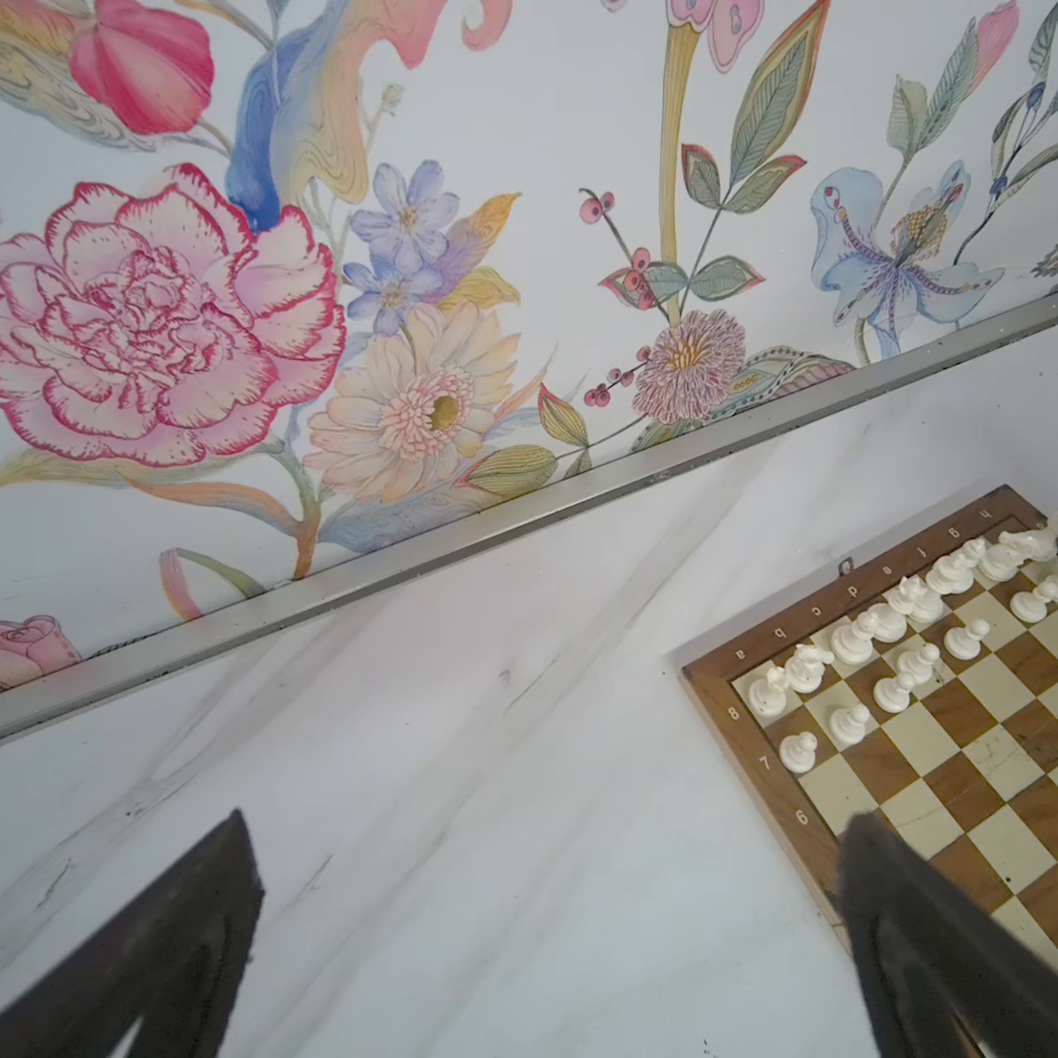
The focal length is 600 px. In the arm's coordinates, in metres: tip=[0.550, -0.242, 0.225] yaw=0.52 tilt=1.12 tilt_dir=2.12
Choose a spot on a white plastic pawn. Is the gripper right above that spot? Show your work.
White plastic pawn: at (853, 637)
Where the gripper would land: (572, 952)
Offset right in the image ≈ 0.151 m
Offset up in the image ≈ 0.123 m
Image right, in the arm's axes = (cos(yaw), sin(yaw)) = (cos(0.52), sin(0.52)) = (0.868, 0.497)
Image up, in the arm's axes = (-sin(yaw), cos(yaw)) = (-0.497, 0.868)
Move = offset right * image right + offset up * image up = 0.151 * (0.868, 0.497) + 0.123 * (-0.497, 0.868) = (0.070, 0.182) m
Goal = tip + move = (0.550, -0.242) + (0.070, 0.182) = (0.620, -0.060) m
Length of the move = sqrt(0.070^2 + 0.182^2) = 0.195 m
Lined up (within 0.02 m)? 0.195 >= 0.02, so no
